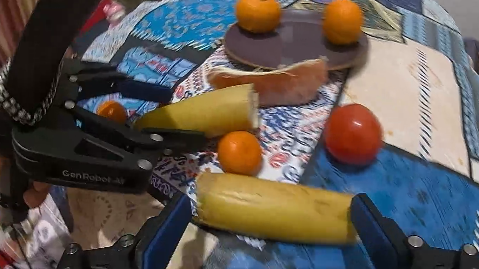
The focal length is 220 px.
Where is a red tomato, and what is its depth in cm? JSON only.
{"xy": [352, 129], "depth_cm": 14.8}
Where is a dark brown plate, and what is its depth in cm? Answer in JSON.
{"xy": [298, 39], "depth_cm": 27.8}
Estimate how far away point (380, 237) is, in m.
0.08
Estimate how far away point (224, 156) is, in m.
0.15
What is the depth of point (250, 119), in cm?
15.6
